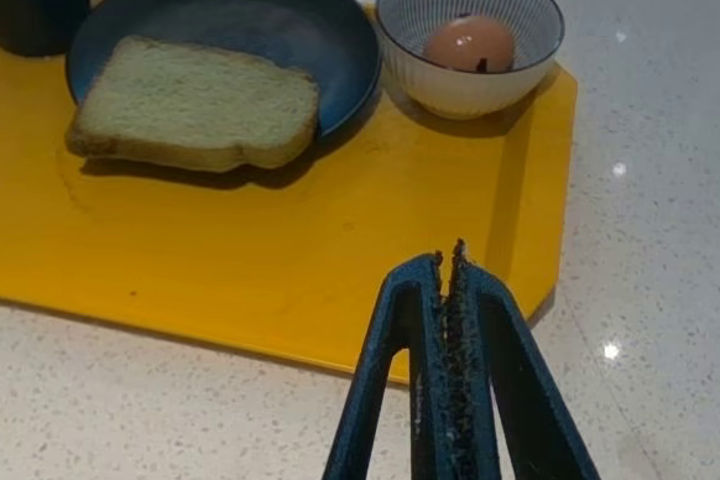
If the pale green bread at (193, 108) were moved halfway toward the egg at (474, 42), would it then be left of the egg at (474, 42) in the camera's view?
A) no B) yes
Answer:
B) yes
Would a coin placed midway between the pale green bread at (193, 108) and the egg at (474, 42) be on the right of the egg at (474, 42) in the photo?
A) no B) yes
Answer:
A) no
